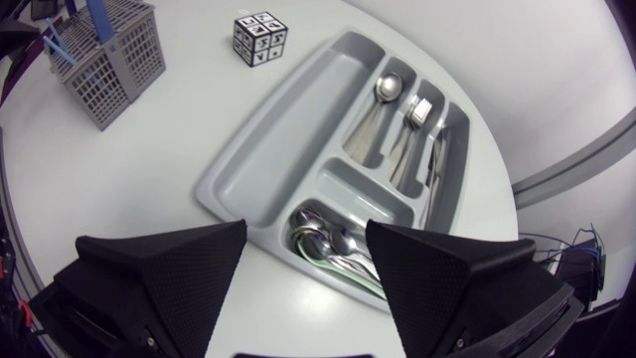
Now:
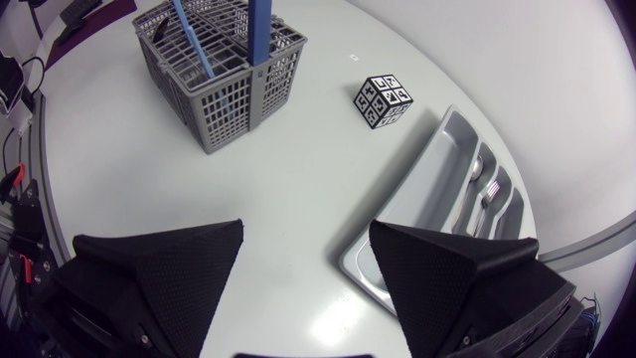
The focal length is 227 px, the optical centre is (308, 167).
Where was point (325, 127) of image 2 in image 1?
[200, 78]
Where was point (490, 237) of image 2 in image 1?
[424, 159]
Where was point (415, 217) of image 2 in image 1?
[306, 142]
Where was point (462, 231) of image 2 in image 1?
[376, 153]
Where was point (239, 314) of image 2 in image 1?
hidden
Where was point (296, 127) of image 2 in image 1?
[172, 86]
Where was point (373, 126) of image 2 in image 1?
[251, 65]
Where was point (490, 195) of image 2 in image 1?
[420, 115]
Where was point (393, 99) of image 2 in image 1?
[259, 31]
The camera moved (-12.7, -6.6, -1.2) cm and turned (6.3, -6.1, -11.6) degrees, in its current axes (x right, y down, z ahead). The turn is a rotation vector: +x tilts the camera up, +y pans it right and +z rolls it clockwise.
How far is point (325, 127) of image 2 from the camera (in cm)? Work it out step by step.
Match in image 1: (200, 78)
Lens distortion: too large to triangulate
Depth: about 32.9 cm
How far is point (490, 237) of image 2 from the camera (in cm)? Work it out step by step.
Match in image 1: (424, 159)
Lens distortion: too large to triangulate
Depth: about 29.2 cm
